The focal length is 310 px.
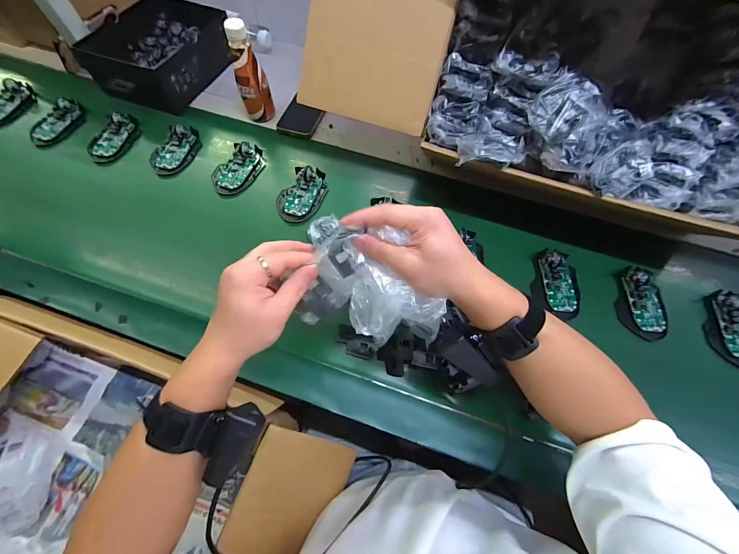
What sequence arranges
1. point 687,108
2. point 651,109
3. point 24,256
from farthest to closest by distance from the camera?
point 24,256, point 651,109, point 687,108

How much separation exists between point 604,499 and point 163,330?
0.535 meters

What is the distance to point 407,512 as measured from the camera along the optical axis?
326 millimetres

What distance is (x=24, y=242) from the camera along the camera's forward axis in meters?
0.511

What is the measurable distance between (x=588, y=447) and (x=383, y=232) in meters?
0.277

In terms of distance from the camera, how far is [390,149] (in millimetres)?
614

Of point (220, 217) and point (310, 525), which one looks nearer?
point (310, 525)

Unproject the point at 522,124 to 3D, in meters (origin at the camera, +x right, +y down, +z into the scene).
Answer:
(0.213, -0.212, 0.434)

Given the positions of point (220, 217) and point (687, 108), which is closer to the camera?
point (687, 108)

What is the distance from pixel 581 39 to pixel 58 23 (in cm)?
89.7

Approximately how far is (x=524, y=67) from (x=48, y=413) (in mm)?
784

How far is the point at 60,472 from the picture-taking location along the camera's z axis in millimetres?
408

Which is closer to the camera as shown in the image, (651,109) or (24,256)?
(651,109)

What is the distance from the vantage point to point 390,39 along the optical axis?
1.265 ft

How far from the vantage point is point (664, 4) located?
0.405m

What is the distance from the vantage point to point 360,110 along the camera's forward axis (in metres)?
0.430

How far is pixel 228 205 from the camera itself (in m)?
0.610

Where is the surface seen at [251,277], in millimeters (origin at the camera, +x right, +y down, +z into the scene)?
(-110, 0, 291)

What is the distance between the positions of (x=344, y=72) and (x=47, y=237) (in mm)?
557

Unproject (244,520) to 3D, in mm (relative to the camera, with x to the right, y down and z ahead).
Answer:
(-137, 268, 343)

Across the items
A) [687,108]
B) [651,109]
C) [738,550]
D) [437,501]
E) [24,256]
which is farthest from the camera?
[24,256]

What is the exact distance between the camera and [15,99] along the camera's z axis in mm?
620

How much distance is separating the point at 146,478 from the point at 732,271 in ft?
2.818
